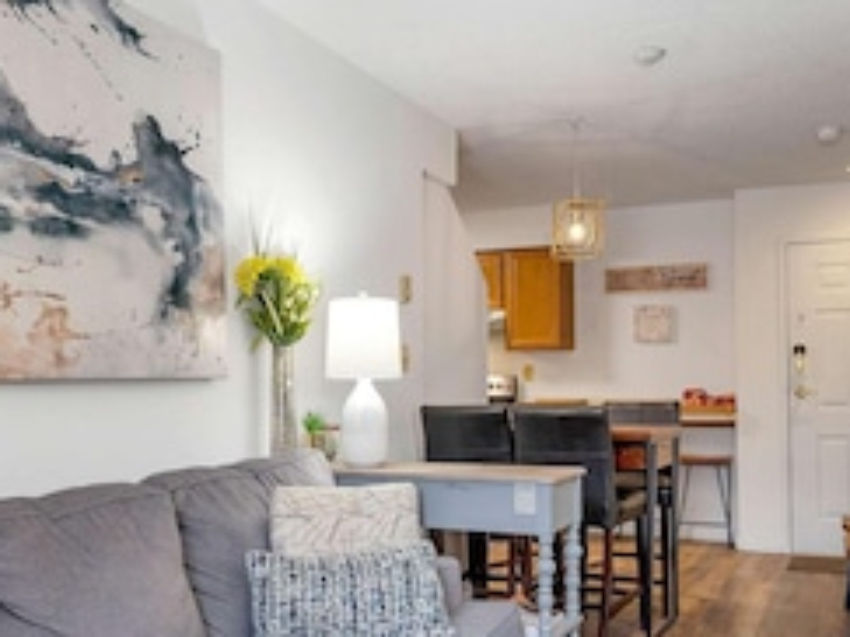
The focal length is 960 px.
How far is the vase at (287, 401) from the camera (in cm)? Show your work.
Endpoints: (276, 348), (290, 453)
Physical span: about 35.3 cm
Span in pixels = sqrt((290 - 276)^2 + (453 - 348)^2) = 106 px
Distance = focal length * physical span / span in pixels = 960 * 35.3 / 106 = 319.7 cm
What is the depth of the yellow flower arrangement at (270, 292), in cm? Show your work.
Endpoints: (275, 252), (275, 347)
Physical span: about 30.7 cm
Span in pixels = 347 - 252 = 95 px
Distance = focal length * physical span / span in pixels = 960 * 30.7 / 95 = 310.2 cm
